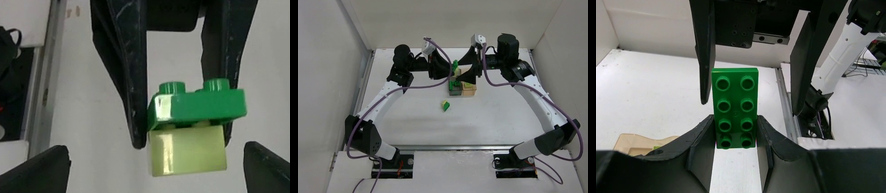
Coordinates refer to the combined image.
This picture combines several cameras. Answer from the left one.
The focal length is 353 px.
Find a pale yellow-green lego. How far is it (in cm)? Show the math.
Position in the image: (189, 153)
Edges: (150, 152), (224, 145)
Apparent size = √((224 - 150)² + (152 - 145)²) = 74 px
Actual size ≈ 3.1 cm
Distance from the camera = focal length · actual size / apparent size = 353 · 3.1 / 74 = 14.8 cm
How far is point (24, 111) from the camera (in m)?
0.599
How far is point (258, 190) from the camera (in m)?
0.125
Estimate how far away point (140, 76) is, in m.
0.154
